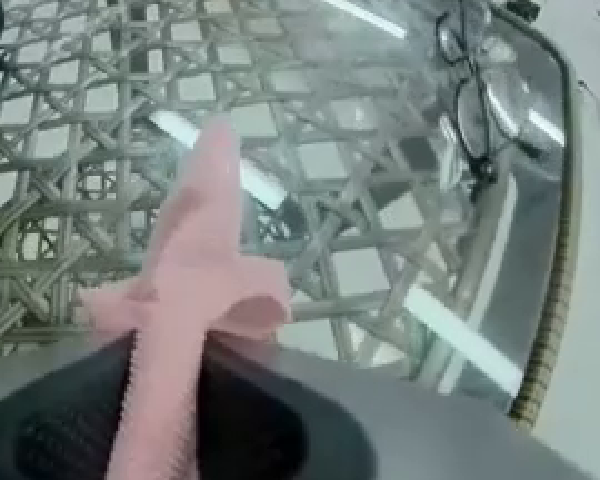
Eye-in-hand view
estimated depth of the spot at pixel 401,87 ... 21.6 centimeters.
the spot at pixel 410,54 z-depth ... 23.2 centimeters.
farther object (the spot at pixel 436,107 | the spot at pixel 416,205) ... The spot at pixel 436,107.
